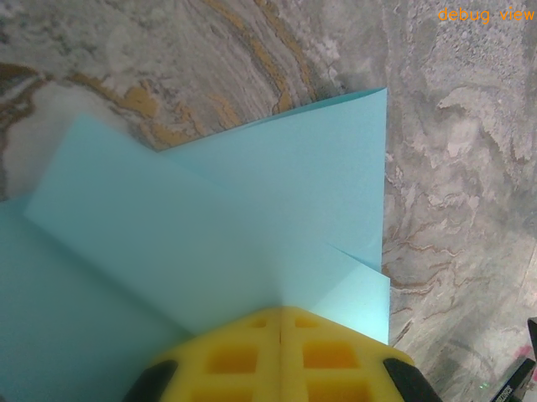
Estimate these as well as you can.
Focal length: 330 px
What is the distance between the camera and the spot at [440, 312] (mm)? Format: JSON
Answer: {"value_mm": 174}
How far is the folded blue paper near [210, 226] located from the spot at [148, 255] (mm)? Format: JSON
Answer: {"value_mm": 13}
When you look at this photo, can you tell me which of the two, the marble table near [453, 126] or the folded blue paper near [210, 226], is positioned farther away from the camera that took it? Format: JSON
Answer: {"value": "marble table"}
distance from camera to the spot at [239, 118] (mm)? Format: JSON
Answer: {"value_mm": 68}
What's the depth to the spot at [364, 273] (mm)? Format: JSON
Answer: {"value_mm": 108}
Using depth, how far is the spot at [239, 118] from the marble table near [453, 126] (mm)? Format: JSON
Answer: {"value_mm": 94}
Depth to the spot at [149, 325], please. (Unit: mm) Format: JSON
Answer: {"value_mm": 69}
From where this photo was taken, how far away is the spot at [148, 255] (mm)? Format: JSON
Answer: {"value_mm": 63}
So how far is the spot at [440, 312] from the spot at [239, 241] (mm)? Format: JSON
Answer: {"value_mm": 147}
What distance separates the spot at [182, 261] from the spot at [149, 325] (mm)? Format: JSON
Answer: {"value_mm": 16}
